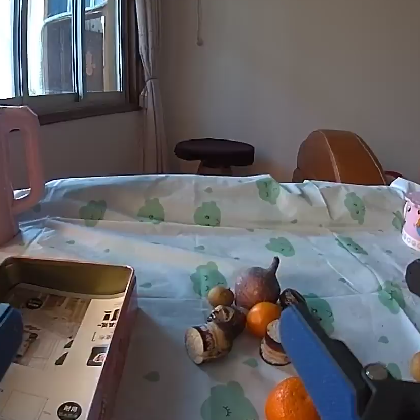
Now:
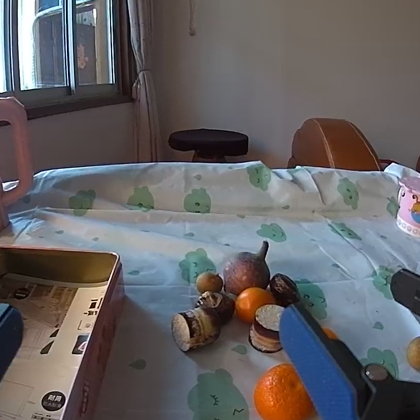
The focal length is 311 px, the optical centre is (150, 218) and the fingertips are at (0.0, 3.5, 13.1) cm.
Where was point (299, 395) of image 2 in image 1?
[308, 408]
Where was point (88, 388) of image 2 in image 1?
[105, 400]
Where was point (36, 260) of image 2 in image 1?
[49, 270]
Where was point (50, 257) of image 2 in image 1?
[64, 268]
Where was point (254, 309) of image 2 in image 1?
[265, 324]
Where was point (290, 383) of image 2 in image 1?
[300, 395]
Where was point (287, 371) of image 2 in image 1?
[298, 385]
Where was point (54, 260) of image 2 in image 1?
[66, 271]
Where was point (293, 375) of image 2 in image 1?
[303, 387]
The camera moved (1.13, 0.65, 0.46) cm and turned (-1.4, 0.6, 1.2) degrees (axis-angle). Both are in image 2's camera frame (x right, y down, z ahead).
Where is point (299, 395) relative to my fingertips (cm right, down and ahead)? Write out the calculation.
In image 1: (308, 408)
Lens distortion: too large to triangulate
Depth ≈ 15.4 cm
Right of the camera ≈ 9.3 cm
Down from the camera ≈ 11.1 cm
From the fingertips = (right, down, depth) − fingertips = (9.3, 11.1, 15.4) − (0.0, 3.5, 13.1) = (9.3, 7.6, 2.3) cm
Between the fingers? no
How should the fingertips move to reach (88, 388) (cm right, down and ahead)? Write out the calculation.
In image 1: (105, 400)
Lens distortion: too large to triangulate
Depth ≈ 17.9 cm
Right of the camera ≈ -4.1 cm
Down from the camera ≈ 11.2 cm
From the fingertips = (right, down, depth) − fingertips = (-4.1, 11.2, 17.9) − (0.0, 3.5, 13.1) = (-4.1, 7.7, 4.8) cm
Between the fingers? no
